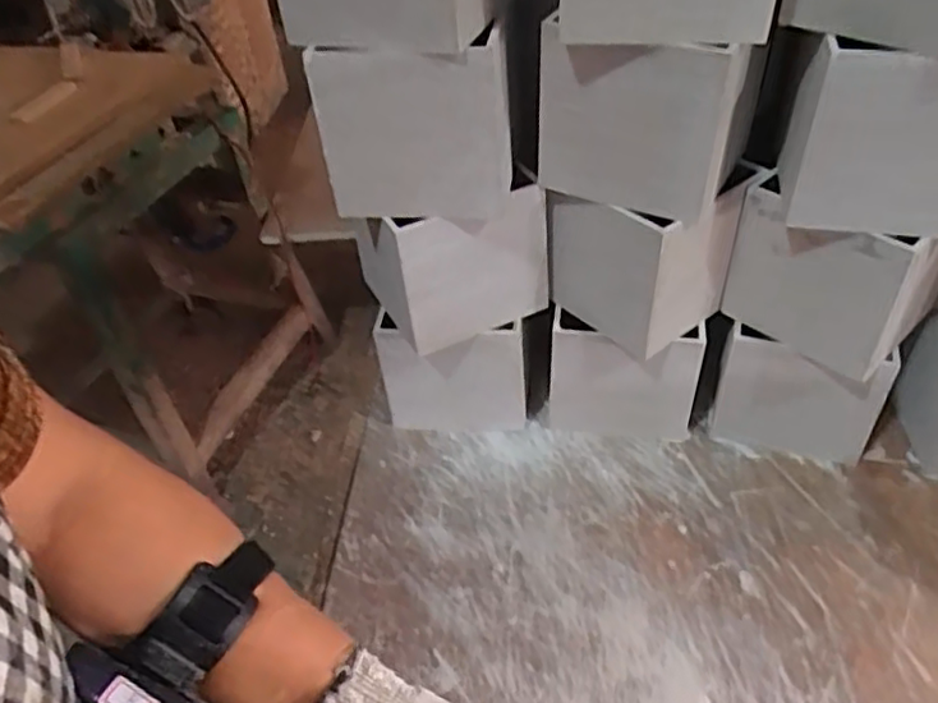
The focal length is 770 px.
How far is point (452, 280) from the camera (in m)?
0.527
